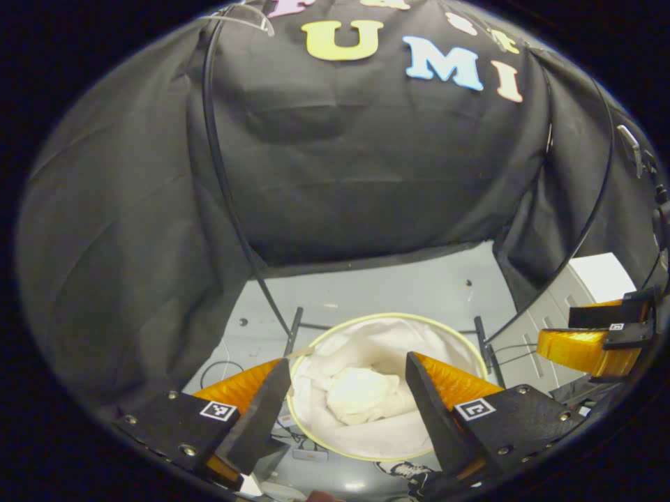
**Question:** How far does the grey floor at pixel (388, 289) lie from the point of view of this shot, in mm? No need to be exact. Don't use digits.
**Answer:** Four hundred three millimetres

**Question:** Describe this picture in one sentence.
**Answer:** A fisheye view shows a gripper with orange and black fingers over a round, yellow-rimmed container holding something white, with black fabric and colourful letters behind it.

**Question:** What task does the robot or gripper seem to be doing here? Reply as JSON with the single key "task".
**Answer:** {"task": "handling a white cloth-like item in a round, lined basket"}

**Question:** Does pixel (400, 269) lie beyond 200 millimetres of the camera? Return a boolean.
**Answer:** True

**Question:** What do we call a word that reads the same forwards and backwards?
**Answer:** It is called a palindrome.

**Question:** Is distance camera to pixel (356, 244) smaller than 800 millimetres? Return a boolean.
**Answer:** True

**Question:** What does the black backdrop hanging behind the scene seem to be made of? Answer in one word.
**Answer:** Fabric

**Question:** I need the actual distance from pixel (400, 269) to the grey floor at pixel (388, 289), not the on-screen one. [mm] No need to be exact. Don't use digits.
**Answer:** Fifty-eight millimetres

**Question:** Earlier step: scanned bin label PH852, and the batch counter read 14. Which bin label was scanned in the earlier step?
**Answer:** Bin label PH852

